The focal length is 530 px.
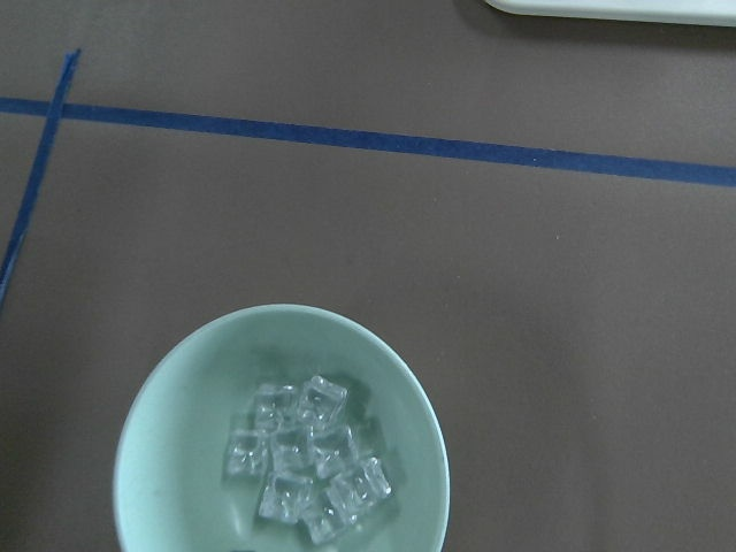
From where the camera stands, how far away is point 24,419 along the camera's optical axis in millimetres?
293

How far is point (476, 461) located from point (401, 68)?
20.9 centimetres

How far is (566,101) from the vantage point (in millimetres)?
274

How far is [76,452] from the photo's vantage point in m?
0.284

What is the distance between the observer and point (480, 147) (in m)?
0.278

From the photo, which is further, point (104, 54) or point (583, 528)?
point (104, 54)

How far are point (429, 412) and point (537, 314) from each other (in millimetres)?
88

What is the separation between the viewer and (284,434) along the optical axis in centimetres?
25.5

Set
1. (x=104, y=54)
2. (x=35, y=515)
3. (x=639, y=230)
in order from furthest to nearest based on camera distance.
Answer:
(x=104, y=54)
(x=35, y=515)
(x=639, y=230)

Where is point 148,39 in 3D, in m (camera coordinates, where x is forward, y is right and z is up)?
(0.328, -0.136, 0.145)

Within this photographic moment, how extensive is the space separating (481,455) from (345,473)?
0.064 metres

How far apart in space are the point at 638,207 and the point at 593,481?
5.14 inches

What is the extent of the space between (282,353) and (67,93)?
8.88 inches

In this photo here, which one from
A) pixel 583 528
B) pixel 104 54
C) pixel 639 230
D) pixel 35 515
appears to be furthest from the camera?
pixel 104 54

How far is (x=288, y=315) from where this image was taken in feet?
0.722

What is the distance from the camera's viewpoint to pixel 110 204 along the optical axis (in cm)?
31.0

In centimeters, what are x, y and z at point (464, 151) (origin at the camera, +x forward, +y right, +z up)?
(27.9, 5.0, 6.5)

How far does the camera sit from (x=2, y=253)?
0.316 meters

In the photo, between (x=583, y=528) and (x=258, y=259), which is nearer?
(x=583, y=528)

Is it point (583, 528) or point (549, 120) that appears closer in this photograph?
point (583, 528)

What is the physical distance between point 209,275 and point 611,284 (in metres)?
0.206

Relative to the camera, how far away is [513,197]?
270 millimetres

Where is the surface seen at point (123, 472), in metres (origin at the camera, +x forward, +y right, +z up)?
(0.220, -0.102, -0.082)
